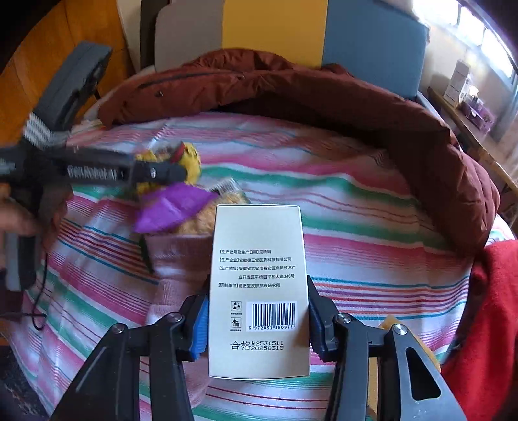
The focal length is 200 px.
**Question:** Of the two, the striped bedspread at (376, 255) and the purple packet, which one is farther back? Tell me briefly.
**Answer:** The striped bedspread sits farther back.

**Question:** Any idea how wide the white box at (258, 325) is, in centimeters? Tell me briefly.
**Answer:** About 4.7 centimetres across.

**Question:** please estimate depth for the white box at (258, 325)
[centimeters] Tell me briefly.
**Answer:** Close to 8.4 centimetres.

